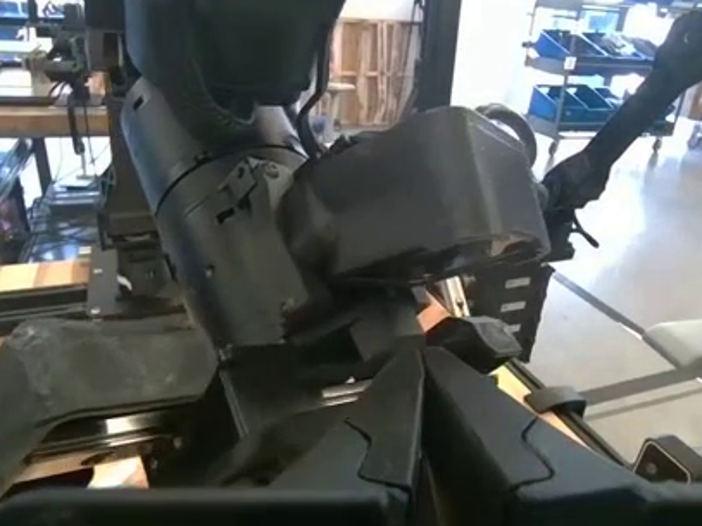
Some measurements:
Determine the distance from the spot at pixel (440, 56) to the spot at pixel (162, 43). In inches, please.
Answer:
22.4 inches.
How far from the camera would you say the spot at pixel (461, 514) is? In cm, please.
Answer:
7.8 centimeters.
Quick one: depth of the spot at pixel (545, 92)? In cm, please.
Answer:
456.4 centimeters.
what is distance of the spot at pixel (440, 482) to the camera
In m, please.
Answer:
0.088 meters.
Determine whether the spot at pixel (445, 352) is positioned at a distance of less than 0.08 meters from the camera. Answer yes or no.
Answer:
No.
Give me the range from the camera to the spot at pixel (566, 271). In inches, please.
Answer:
111.8 inches.
